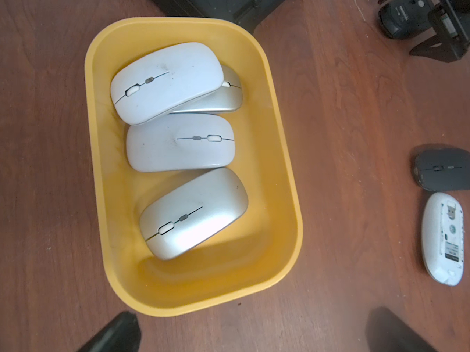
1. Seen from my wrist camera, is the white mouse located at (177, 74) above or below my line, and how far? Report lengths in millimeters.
up by 63
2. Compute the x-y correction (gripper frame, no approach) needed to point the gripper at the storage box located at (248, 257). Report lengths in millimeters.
left by 9 and down by 109
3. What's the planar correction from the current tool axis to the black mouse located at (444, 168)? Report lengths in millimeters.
right by 268 and down by 61
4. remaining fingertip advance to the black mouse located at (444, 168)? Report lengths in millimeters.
257
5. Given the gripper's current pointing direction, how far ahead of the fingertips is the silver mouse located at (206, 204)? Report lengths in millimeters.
146
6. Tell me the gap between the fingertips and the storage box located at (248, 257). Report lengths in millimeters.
180
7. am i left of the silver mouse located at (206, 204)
no
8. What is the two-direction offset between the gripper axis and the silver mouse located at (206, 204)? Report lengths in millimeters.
left by 50 and down by 47
